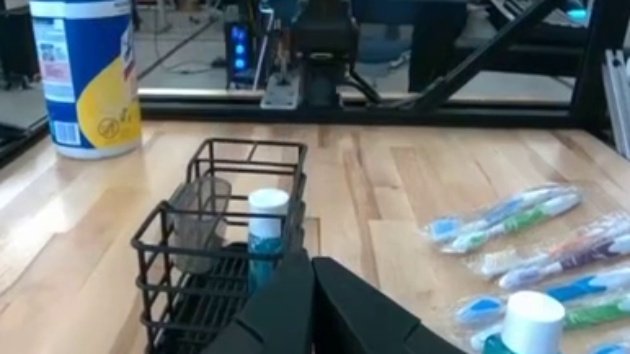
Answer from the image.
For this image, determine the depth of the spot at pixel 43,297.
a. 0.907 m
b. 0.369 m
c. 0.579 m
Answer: b.
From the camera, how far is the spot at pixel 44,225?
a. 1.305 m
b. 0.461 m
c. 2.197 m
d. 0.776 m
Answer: b.
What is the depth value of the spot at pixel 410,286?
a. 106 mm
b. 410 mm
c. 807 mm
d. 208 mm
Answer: b.
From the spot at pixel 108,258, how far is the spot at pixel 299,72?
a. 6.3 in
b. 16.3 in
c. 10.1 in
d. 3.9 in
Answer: b.
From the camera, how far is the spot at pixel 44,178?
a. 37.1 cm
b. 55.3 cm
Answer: b.
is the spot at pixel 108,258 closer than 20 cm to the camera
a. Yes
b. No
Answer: b.
